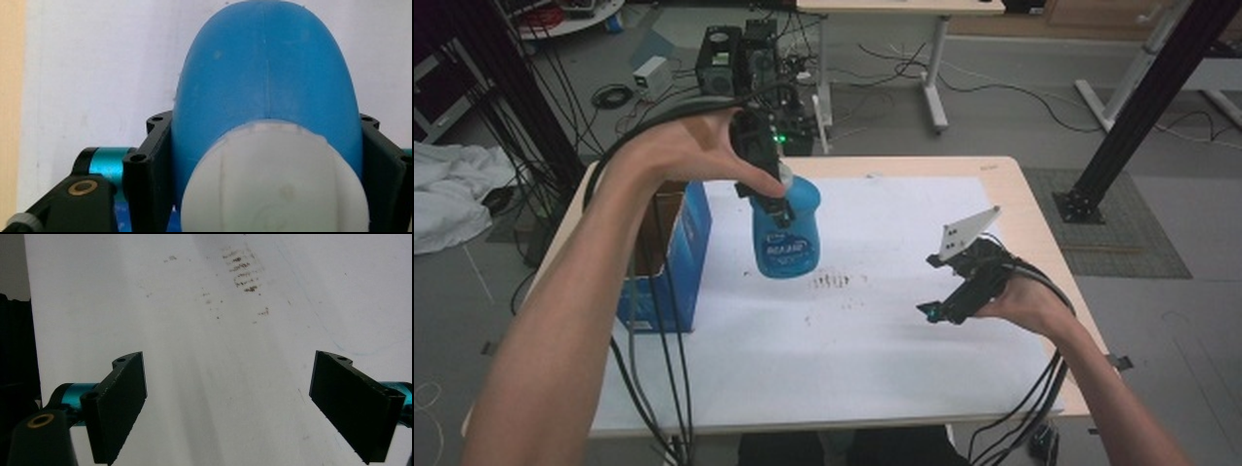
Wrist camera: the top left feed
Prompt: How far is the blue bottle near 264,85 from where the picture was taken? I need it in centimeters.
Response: 8.0 cm

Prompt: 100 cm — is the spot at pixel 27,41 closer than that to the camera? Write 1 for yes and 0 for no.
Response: 1

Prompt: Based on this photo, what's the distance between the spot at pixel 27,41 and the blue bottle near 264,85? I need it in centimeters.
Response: 42.1 cm

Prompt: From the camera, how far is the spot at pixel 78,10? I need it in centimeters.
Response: 39.1 cm

